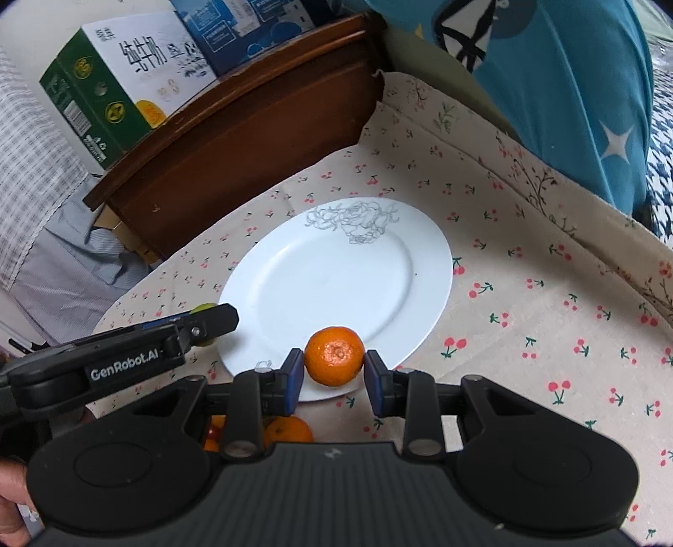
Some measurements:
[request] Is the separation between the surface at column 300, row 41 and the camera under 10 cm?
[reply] No
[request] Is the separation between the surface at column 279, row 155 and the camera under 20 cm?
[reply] No
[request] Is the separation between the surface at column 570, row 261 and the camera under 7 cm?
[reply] No
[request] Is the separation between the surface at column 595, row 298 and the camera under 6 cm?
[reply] No
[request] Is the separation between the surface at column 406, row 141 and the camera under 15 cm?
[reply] No
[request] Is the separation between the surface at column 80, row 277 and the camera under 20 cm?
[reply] No
